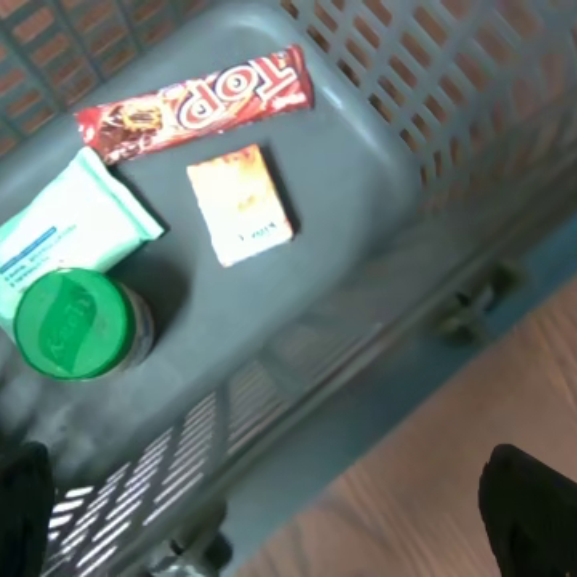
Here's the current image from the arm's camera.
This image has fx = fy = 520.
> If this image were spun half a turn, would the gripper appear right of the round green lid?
no
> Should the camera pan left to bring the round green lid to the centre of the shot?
yes
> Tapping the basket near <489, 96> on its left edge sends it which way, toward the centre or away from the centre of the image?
away from the centre
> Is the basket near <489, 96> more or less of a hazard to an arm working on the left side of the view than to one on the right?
less
